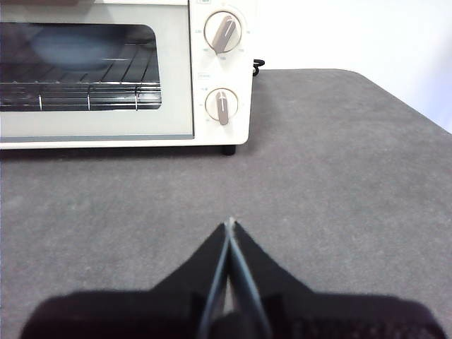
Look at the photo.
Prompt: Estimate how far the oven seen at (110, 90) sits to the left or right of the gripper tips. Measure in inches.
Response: Left 5.0 in

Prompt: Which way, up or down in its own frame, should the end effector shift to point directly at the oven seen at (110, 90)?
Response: Up

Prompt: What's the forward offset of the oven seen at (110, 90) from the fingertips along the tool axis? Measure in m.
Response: 0.227 m

